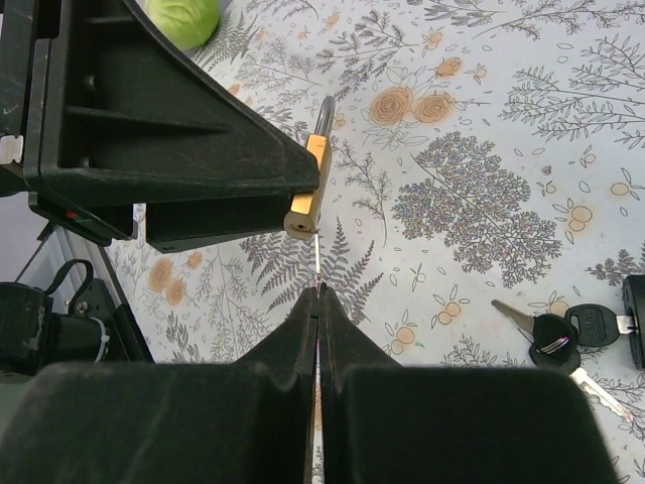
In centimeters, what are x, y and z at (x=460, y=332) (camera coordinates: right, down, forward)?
(8.8, 5.5, 25.2)

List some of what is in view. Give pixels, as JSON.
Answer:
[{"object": "thin silver key", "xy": [316, 263]}]

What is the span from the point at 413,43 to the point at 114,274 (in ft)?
1.43

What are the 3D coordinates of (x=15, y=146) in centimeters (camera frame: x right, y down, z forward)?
(-8.9, -2.9, 11.3)

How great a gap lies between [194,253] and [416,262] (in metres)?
0.25

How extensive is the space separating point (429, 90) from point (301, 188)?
0.24 metres

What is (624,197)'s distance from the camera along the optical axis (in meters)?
0.23

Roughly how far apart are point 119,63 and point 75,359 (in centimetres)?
37.7

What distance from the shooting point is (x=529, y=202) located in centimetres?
25.5

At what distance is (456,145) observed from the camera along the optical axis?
298 millimetres

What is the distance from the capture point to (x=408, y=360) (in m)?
0.26

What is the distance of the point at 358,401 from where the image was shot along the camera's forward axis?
0.03 m

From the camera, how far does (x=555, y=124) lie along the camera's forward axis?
26.3 centimetres

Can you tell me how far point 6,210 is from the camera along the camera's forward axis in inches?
23.52

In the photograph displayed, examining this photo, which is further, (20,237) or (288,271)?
(20,237)

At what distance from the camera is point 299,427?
53mm

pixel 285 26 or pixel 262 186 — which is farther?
pixel 285 26
